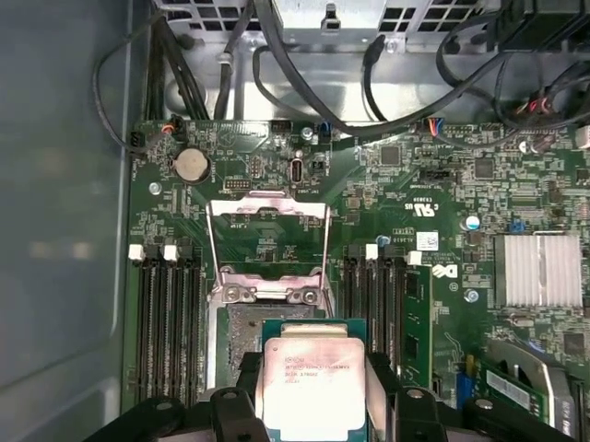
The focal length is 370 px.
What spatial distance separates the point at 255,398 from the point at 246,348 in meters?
0.100

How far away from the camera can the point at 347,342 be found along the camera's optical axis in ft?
0.508

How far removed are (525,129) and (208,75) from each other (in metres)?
0.205

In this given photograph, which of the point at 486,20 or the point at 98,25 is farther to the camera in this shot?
the point at 486,20

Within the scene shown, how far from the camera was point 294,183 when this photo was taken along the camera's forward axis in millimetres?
227

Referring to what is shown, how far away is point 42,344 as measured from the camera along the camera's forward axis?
0.157 meters

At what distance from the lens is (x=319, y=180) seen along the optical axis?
8.93 inches

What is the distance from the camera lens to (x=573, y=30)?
16.5 cm

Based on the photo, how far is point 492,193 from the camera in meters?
0.224

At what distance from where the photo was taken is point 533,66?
0.752 ft

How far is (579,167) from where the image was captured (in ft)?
0.734

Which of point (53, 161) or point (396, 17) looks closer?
point (53, 161)

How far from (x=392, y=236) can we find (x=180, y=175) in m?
0.136

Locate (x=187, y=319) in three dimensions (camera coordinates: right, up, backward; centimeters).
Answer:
(-6.4, -5.7, -22.1)

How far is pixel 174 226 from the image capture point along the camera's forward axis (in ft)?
0.743

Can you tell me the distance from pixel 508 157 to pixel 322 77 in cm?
12.9

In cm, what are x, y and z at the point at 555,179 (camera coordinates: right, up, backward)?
(16.2, 2.8, -22.4)

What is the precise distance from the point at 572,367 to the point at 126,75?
323 mm

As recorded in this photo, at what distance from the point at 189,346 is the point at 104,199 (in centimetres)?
9.9

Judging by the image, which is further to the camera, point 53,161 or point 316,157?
point 316,157

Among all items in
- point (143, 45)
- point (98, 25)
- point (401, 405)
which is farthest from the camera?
point (143, 45)

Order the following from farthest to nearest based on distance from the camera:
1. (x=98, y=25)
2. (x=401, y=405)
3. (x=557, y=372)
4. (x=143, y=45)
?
1. (x=143, y=45)
2. (x=98, y=25)
3. (x=557, y=372)
4. (x=401, y=405)

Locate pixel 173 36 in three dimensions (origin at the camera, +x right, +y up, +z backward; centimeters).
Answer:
(-7.9, 12.6, -24.1)
